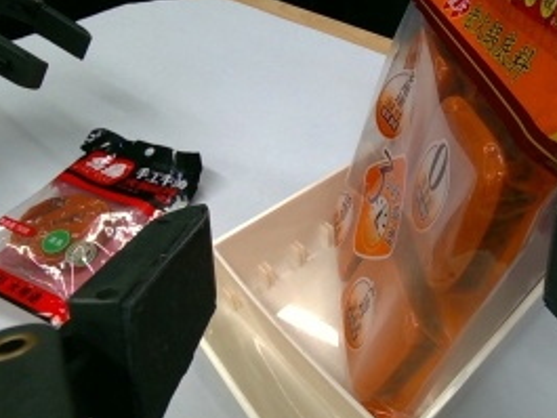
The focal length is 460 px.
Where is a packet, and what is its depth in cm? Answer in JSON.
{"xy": [36, 255], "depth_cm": 28.6}
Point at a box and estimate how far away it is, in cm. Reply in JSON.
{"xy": [301, 351], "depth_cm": 19.0}
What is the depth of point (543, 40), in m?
0.14
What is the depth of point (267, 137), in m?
0.41
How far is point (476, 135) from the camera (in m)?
0.15
